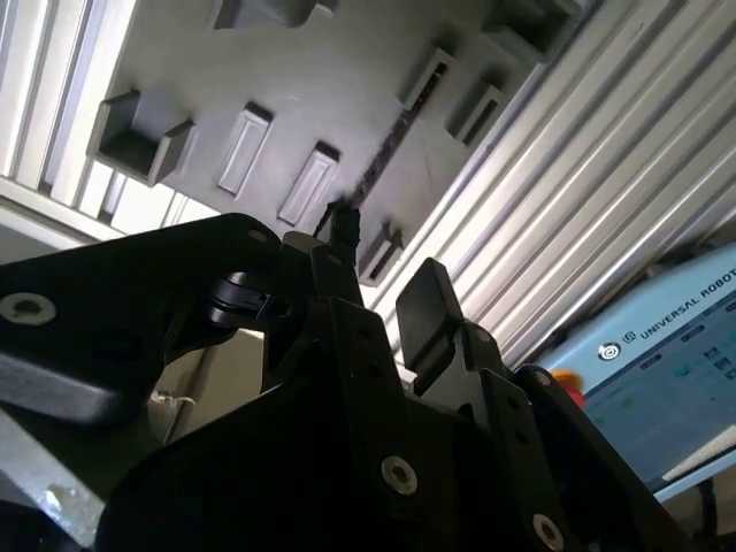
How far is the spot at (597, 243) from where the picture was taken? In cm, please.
Roughly 33 cm.
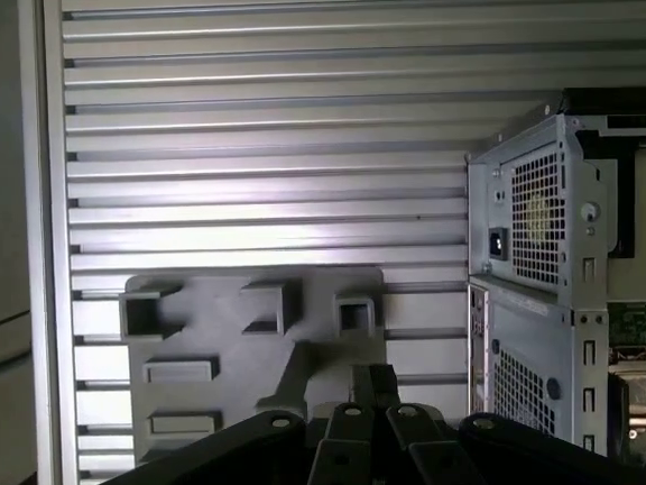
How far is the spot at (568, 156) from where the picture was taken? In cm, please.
Roughly 20 cm.
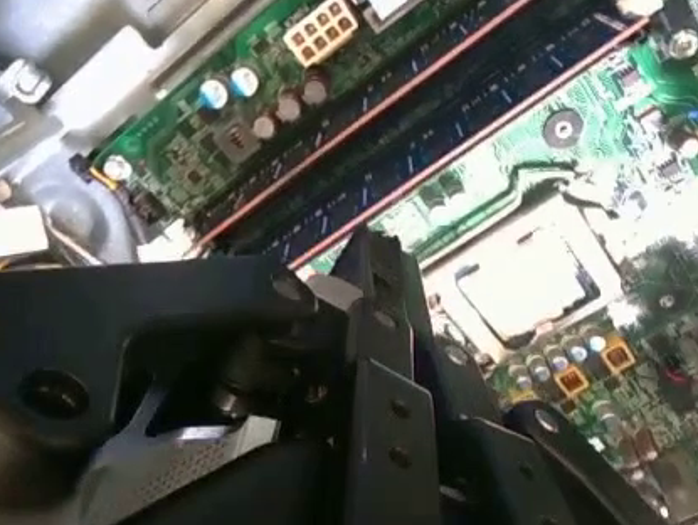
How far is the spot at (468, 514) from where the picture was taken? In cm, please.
Roughly 8 cm.
